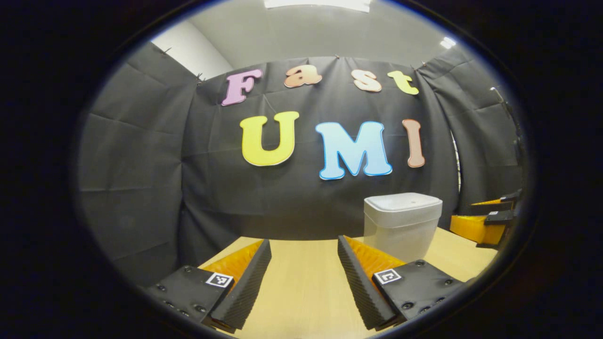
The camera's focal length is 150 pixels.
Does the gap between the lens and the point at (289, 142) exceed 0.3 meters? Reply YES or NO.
YES

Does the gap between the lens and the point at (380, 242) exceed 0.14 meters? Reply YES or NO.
YES

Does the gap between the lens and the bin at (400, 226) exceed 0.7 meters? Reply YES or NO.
NO

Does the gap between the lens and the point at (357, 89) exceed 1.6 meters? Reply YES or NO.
NO

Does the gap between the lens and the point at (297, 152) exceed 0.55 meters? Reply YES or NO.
YES

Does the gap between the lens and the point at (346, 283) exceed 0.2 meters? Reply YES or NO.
YES

